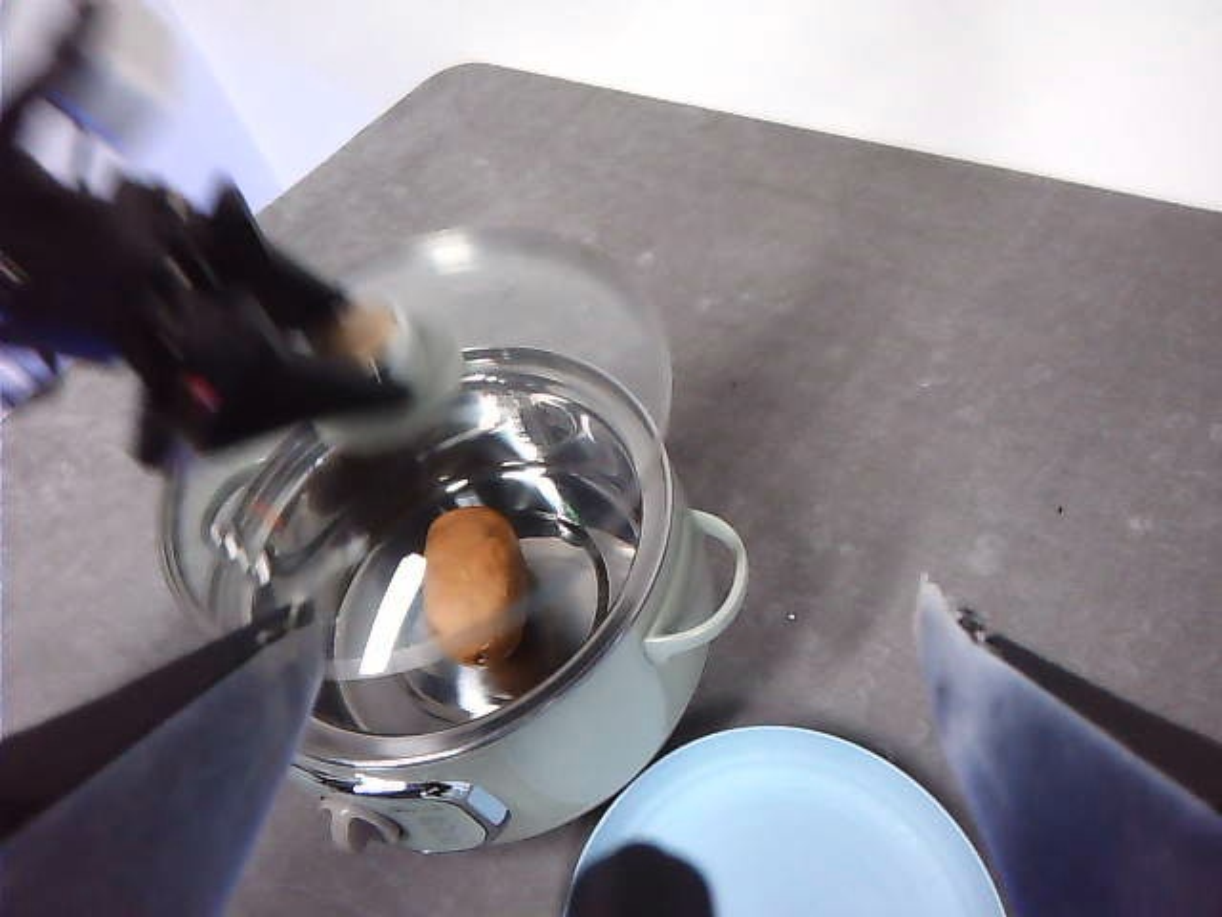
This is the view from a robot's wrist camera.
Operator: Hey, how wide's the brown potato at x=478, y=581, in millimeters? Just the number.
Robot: 52
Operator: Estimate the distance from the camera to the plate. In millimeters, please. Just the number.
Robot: 426
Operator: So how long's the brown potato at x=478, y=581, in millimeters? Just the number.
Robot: 82
